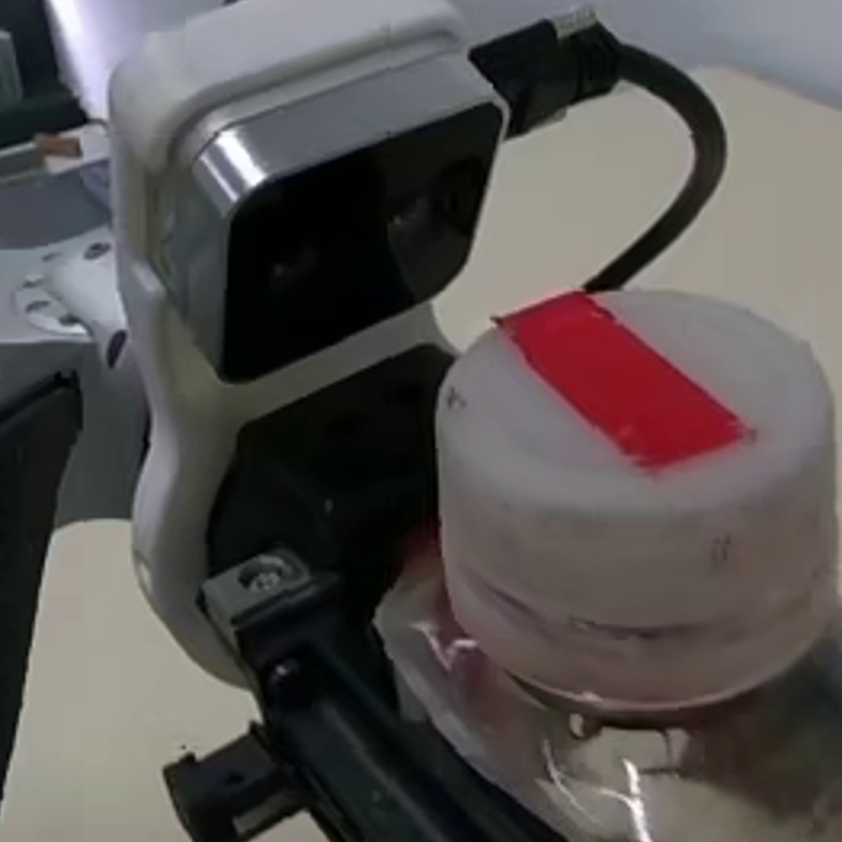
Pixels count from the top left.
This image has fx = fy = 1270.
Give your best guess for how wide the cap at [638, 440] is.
About 3.4 cm

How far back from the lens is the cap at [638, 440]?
About 10.7 cm

